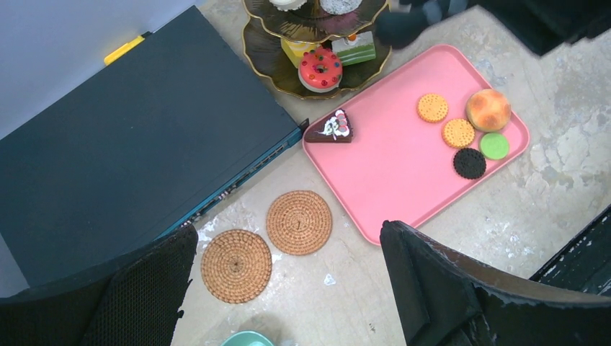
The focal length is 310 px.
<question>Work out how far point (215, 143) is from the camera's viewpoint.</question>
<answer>46.6 cm or so.</answer>
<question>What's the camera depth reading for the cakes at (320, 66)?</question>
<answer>46.8 cm, roughly.</answer>
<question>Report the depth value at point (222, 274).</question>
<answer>46.2 cm.</answer>
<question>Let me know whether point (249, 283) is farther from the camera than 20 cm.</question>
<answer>Yes</answer>
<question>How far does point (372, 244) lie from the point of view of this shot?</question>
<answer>Close to 45.5 cm.</answer>
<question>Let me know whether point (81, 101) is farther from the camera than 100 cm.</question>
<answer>No</answer>
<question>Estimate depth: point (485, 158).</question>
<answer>The depth is 47.6 cm.</answer>
